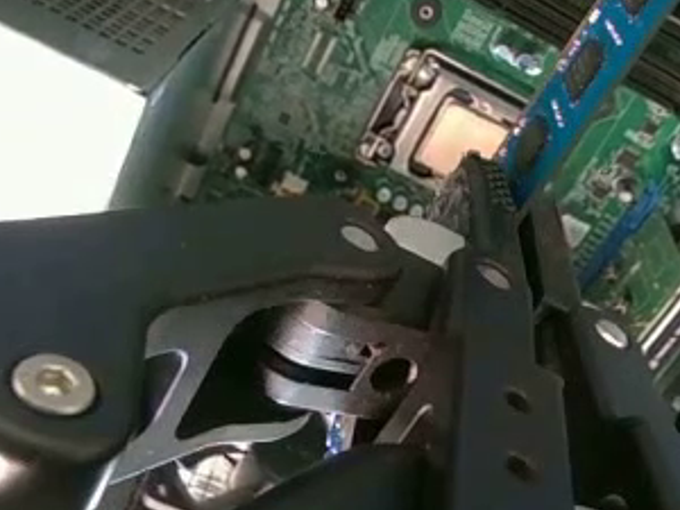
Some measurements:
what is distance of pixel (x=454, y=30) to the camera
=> It's 33.5 centimeters away.
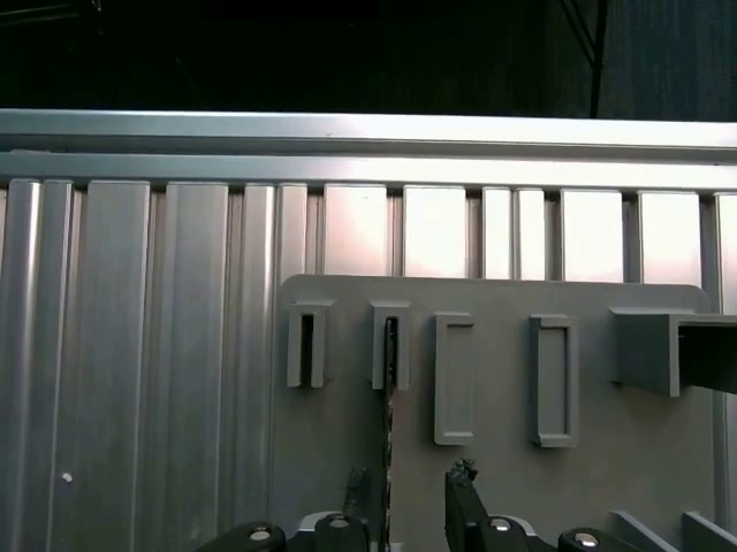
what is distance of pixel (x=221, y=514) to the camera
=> It's 21.8 centimeters away.
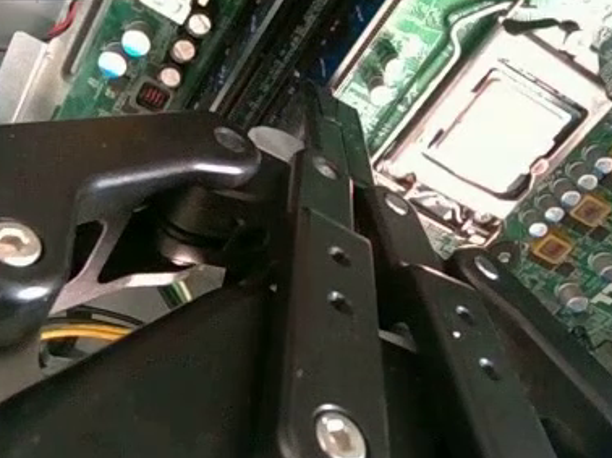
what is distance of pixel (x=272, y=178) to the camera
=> It's 12.2 centimeters away.
